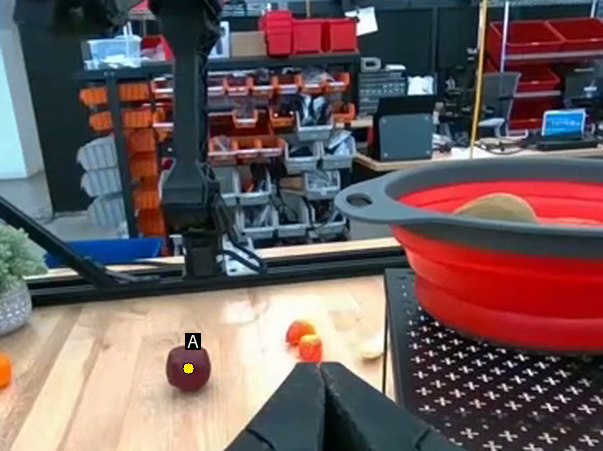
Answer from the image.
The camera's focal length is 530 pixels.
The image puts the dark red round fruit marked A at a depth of 520 mm.
